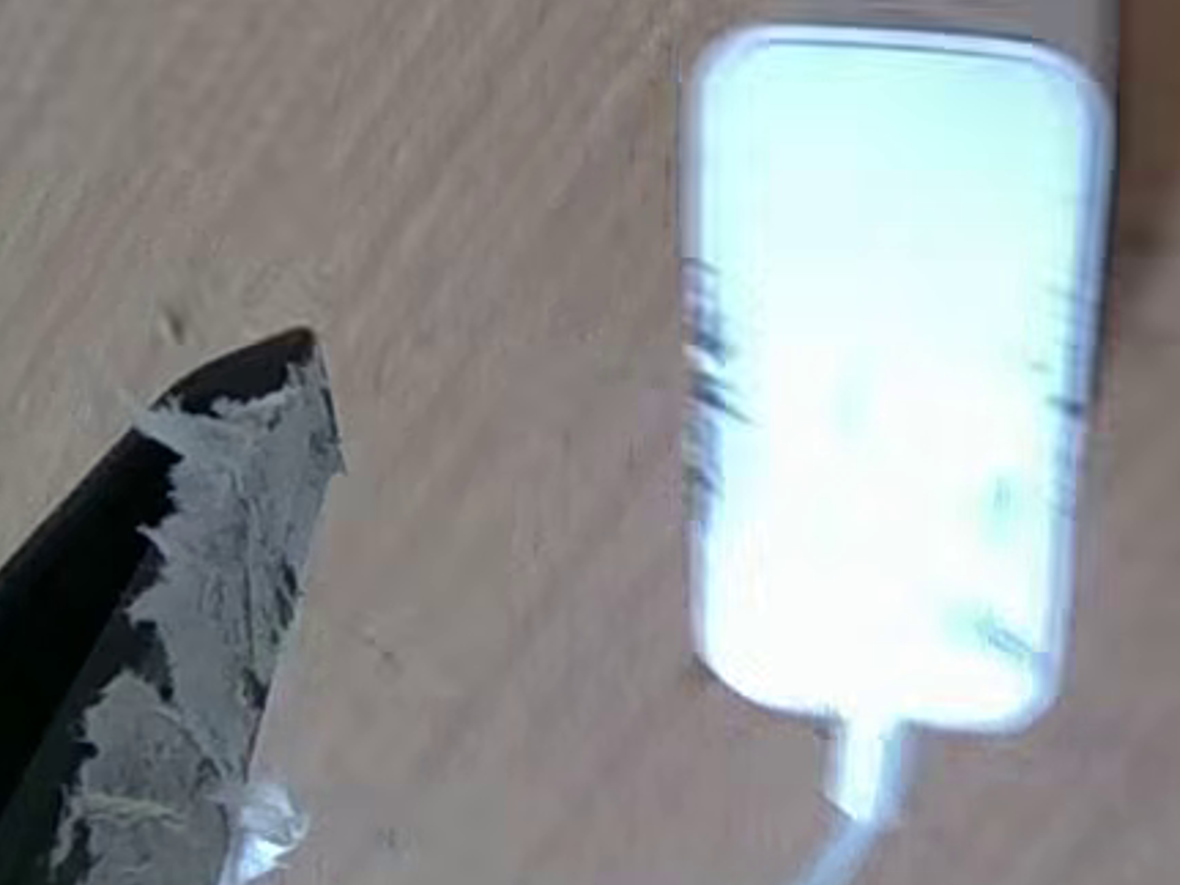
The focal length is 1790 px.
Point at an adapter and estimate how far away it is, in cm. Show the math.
Position in the image: (902, 374)
Opposite edges: (690, 310), (1095, 329)
Size in the image = sqrt((1095 - 690)^2 + (329 - 310)^2) = 405 px
Actual size: about 3.0 cm
Depth = focal length * actual size / size in the image = 1790 * 3.0 / 405 = 13.3 cm
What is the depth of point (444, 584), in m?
0.201
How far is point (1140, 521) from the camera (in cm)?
18.9
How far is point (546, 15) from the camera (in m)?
0.189
